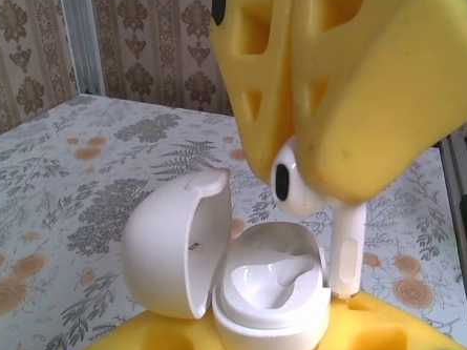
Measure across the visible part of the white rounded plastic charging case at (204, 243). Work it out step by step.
Physical size ~ 3.6 cm
Edge pixels: (124, 232), (321, 261)
Apparent size = sqrt((321 - 124)**2 + (261 - 232)**2) = 199 px
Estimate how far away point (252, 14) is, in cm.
8.1
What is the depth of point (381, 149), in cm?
6.8
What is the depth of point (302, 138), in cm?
6.7
